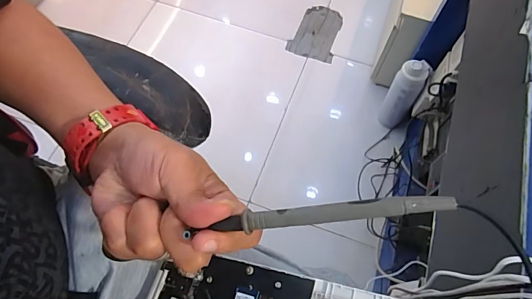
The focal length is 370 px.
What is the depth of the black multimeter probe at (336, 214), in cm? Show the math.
Opposite edges: (187, 229), (458, 203)
Real size ~ 14.7 cm
Size in the image = sqrt((458 - 187)**2 + (229 - 203)**2) = 272 px
Depth = focal length * real size / size in the image = 370 * 14.7 / 272 = 20.0 cm
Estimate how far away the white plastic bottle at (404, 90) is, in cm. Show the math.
Opposite edges: (423, 59), (382, 126)
Real size ~ 22.5 cm
Size in the image = sqrt((423 - 382)**2 + (126 - 59)**2) = 79 px
Depth = focal length * real size / size in the image = 370 * 22.5 / 79 = 105.4 cm
